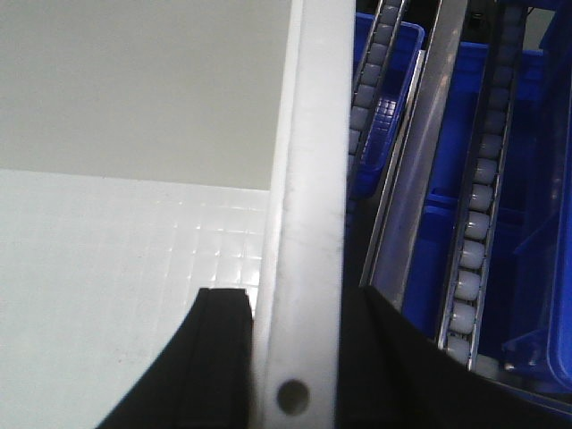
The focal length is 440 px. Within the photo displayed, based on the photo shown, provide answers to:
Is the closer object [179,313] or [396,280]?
[179,313]

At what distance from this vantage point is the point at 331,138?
0.366ft

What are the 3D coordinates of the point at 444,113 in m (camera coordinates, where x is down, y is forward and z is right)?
(-0.103, 0.526, 0.184)

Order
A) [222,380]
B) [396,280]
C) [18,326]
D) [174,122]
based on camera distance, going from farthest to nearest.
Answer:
1. [396,280]
2. [18,326]
3. [174,122]
4. [222,380]

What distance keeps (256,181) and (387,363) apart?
0.25 metres

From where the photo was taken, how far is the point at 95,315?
308mm

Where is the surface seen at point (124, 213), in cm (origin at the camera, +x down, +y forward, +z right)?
(1.0, 33.5, -12.4)

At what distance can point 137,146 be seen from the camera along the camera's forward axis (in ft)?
0.97

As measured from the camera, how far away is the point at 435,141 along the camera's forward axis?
1.658 ft

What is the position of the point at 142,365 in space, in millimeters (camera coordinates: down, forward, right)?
(110, 295, -97)

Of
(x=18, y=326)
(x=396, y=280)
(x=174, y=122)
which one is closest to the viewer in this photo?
(x=174, y=122)

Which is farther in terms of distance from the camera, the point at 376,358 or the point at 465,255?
the point at 465,255

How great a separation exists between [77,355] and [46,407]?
0.123ft

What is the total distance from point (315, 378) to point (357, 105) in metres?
0.54

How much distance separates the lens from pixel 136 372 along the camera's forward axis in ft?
0.96

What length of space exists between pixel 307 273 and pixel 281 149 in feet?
0.11

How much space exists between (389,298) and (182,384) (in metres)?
0.36

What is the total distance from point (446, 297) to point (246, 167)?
0.27 meters

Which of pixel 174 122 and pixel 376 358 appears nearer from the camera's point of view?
pixel 376 358

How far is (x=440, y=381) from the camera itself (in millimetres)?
73

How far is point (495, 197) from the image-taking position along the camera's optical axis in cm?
50.3

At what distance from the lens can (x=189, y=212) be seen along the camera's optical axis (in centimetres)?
33.2

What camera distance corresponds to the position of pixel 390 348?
85 mm
